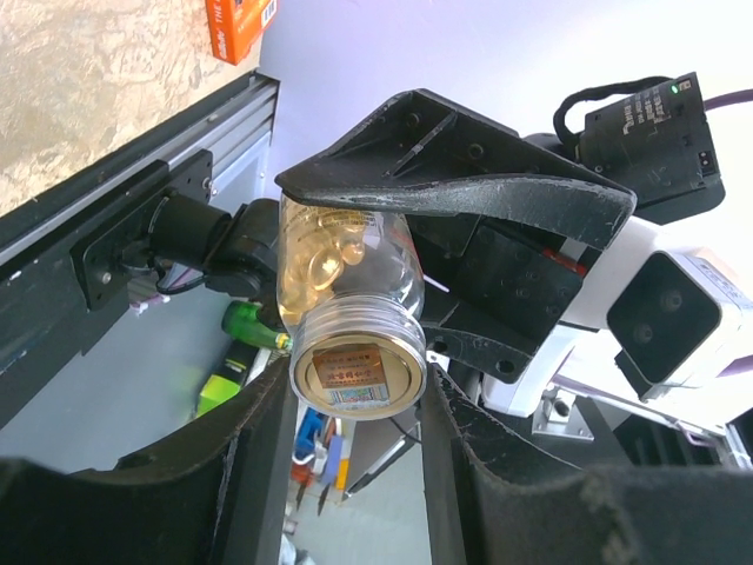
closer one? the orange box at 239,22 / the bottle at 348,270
the bottle

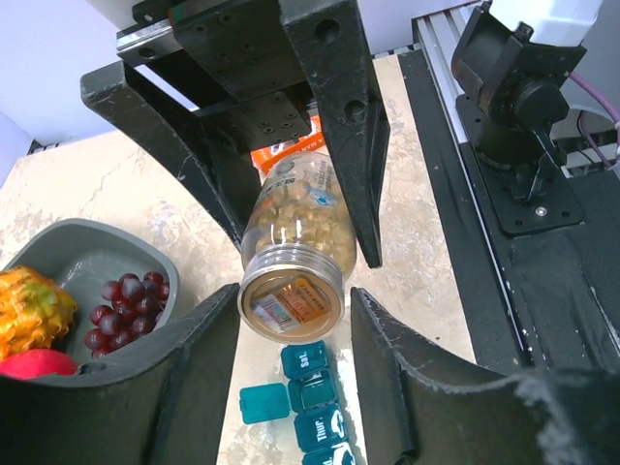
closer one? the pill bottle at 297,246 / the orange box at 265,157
the pill bottle

